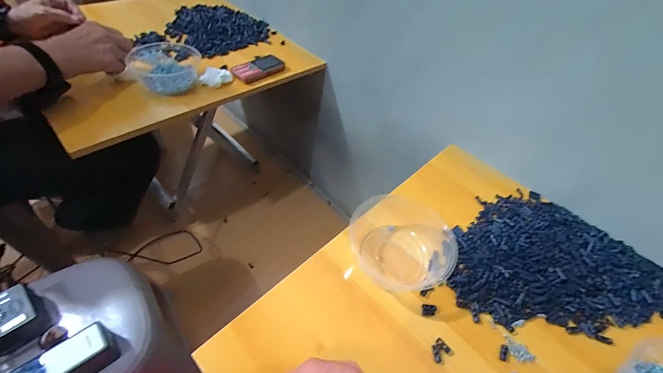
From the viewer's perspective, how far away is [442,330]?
0.38 m

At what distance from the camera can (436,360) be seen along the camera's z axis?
0.35 metres

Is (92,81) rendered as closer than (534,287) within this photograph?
No

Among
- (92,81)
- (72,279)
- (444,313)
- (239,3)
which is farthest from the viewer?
(239,3)

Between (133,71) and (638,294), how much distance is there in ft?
3.24

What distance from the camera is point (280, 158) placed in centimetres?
115.3

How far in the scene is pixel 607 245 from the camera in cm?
47.5

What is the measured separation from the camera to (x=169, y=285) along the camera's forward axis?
2.780 feet

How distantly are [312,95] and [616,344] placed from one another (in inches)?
36.62

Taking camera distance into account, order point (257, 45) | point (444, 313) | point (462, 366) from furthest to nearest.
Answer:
point (257, 45), point (444, 313), point (462, 366)

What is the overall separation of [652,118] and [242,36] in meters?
0.88

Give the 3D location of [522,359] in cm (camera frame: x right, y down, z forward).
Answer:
(23.0, 20.9, 36.1)

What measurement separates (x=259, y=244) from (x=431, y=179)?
72.3 cm

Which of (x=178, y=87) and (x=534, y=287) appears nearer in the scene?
(x=534, y=287)

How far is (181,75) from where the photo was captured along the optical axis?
633 mm

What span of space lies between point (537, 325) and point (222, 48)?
2.819 ft

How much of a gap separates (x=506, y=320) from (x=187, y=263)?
2.662 feet

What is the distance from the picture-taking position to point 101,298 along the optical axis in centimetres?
55.0

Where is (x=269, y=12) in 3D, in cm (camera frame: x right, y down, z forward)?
(-17.5, -49.0, 84.1)

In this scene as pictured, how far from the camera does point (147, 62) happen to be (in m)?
0.69

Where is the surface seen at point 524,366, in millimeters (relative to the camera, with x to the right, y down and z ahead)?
(229, 215, 356)

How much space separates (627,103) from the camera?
49.6 cm

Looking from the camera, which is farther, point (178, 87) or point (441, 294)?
point (178, 87)
